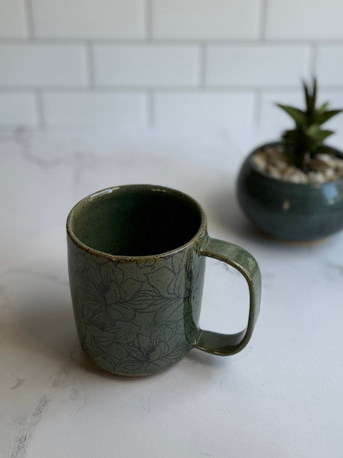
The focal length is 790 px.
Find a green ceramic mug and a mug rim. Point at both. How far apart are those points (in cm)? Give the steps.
Green ceramic mug: pixel (146, 277), depth ≈ 47.6 cm
Mug rim: pixel (138, 257), depth ≈ 47.1 cm
Gap across the image ≈ 1.3 cm
Depth gap = 47.6 − 47.1 = 0.5 cm
Distance = √(gap across the image² + depth gap²) = √(1.3² + 0.5²) = 1.4 cm
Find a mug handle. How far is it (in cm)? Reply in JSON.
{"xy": [254, 291], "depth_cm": 50.3}
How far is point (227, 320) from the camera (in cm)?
59.6
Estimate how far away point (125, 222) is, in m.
0.57
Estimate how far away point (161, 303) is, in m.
0.49
